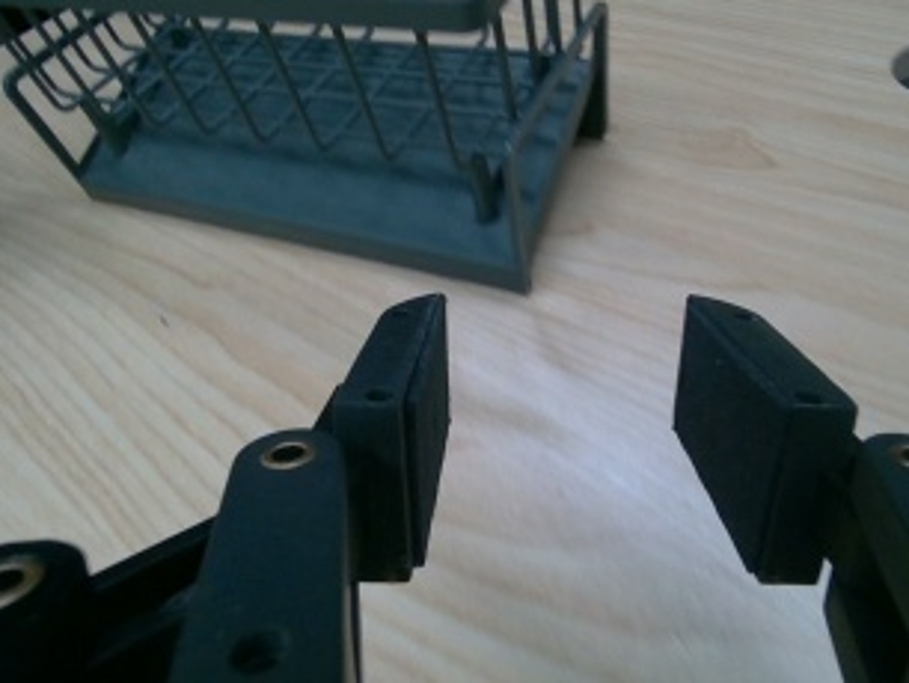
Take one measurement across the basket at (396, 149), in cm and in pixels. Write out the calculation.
True span ≈ 24.8 cm
Edge pixels: (37, 130), (604, 130)
Span in pixels = 604 − 37 = 567 px
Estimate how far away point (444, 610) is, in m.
0.167
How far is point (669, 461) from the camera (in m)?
0.182
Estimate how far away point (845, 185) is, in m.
0.238
